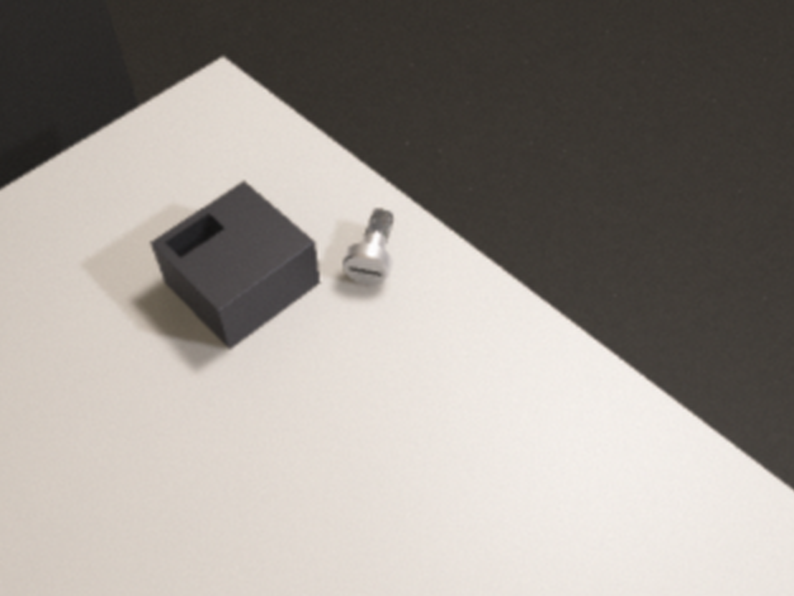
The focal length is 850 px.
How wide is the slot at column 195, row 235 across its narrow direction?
roughly 2.2 cm
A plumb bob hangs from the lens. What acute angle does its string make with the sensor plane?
roughly 55 degrees
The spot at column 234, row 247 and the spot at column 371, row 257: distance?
roughly 10.3 cm
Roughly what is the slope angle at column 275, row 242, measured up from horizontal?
roughly 0 degrees
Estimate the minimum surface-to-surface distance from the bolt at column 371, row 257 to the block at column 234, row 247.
roughly 1.9 cm
